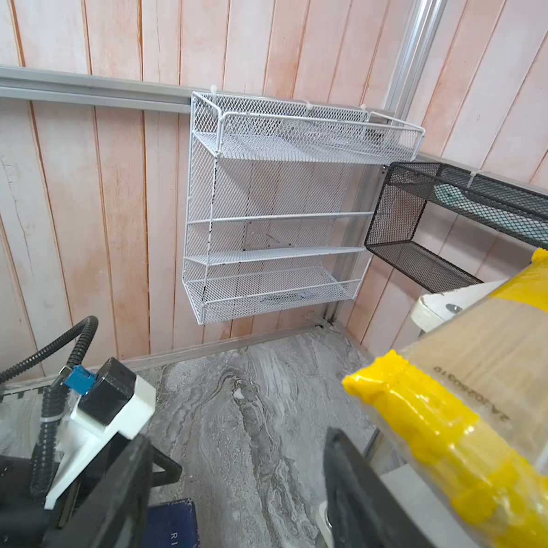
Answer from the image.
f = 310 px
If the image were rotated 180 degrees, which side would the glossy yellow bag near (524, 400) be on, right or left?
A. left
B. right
A.

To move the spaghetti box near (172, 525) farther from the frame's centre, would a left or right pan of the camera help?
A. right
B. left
A.

